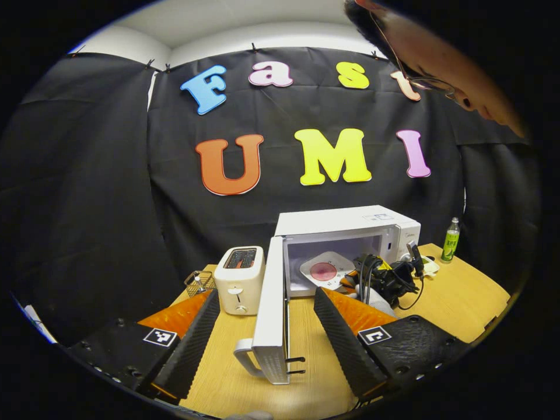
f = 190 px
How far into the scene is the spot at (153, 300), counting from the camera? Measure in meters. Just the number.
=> 0.610
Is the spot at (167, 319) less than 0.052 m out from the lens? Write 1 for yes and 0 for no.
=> 0
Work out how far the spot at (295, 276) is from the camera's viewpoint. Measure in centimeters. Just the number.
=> 55.0
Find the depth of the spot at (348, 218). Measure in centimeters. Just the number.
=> 50.9
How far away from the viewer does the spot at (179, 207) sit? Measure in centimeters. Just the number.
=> 73.3
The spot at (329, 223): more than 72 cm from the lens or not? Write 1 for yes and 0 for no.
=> 0
